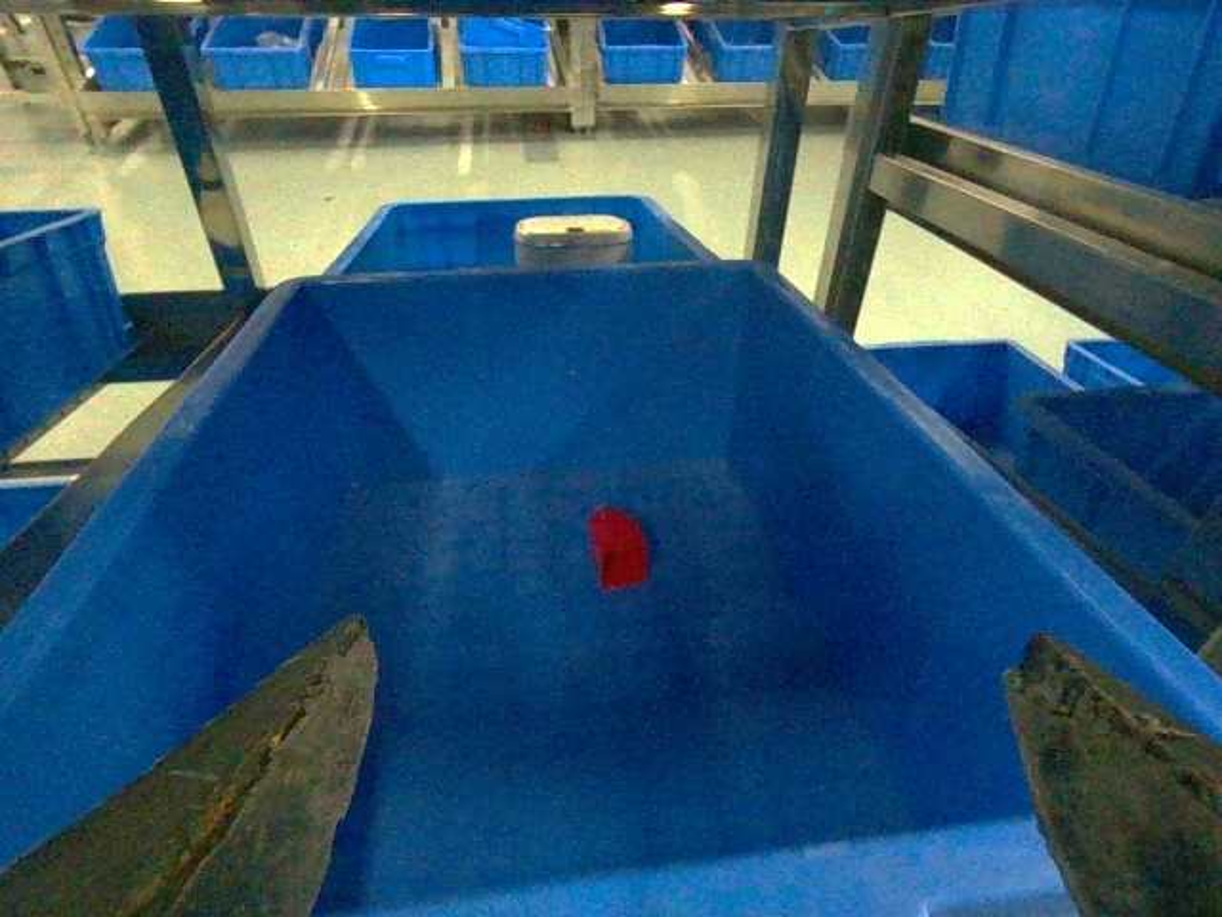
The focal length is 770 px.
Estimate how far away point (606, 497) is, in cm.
61.3
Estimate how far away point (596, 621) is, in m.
0.49
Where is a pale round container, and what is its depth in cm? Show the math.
Pixel: (571, 239)
Endpoints: (514, 243), (630, 239)
Span in pixels = sqrt((630 - 514)**2 + (243 - 239)**2) = 116 px
Actual span ~ 13.2 cm
Distance = focal length * actual span / span in pixels = 770 * 13.2 / 116 = 87.6 cm
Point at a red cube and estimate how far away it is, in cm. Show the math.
Pixel: (619, 547)
Endpoints: (619, 509), (619, 589)
Span in pixels = 589 - 509 = 80 px
Actual span ~ 5.6 cm
Distance = focal length * actual span / span in pixels = 770 * 5.6 / 80 = 53.9 cm
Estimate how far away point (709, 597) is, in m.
0.51
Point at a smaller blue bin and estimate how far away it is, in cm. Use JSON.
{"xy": [476, 228], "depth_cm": 97.0}
